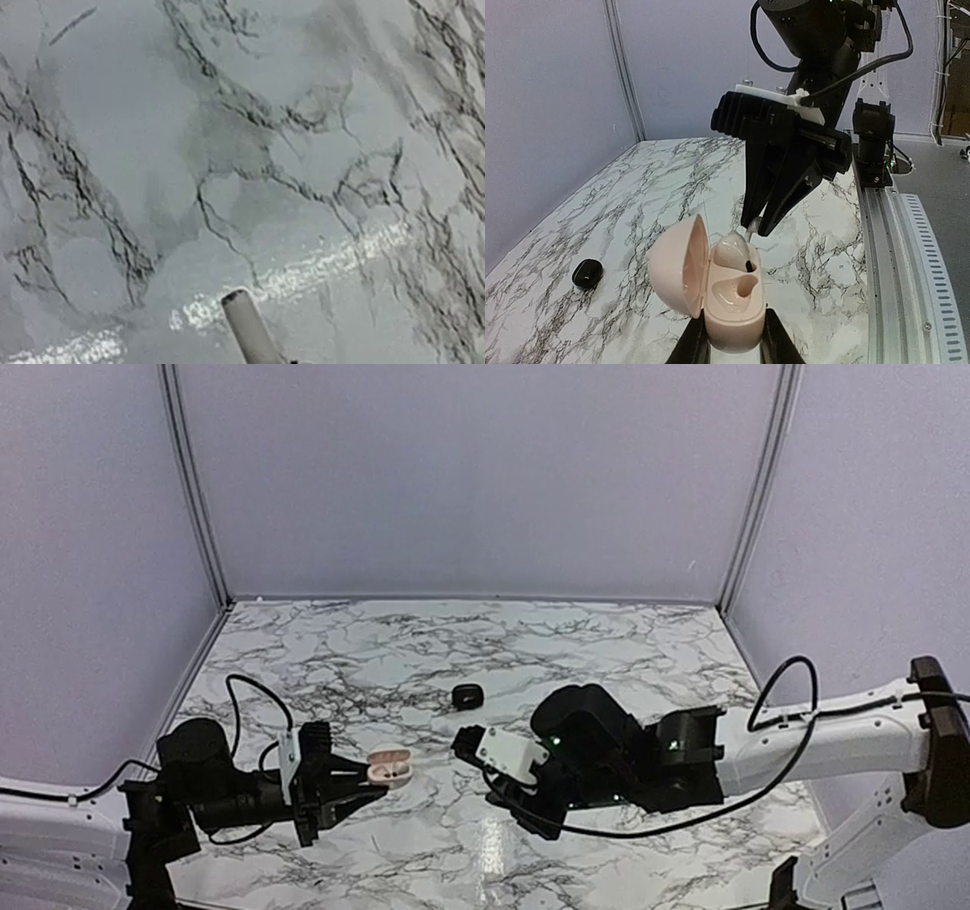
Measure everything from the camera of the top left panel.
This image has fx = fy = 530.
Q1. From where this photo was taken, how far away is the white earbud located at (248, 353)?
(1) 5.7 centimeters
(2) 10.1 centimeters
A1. (2)

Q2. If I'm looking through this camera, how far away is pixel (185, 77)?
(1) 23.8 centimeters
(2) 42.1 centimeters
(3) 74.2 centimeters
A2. (1)

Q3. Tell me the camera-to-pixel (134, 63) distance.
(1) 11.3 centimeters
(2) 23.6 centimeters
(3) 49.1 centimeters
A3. (2)

